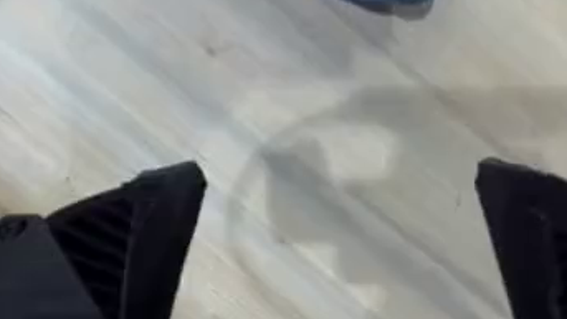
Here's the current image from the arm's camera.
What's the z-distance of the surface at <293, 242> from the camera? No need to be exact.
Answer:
Roughly 44 cm from the viewpoint.
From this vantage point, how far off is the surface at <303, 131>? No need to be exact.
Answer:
That's 42 cm.
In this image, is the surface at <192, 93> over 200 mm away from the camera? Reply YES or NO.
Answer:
YES
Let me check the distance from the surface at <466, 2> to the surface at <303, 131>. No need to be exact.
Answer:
Close to 14 cm.
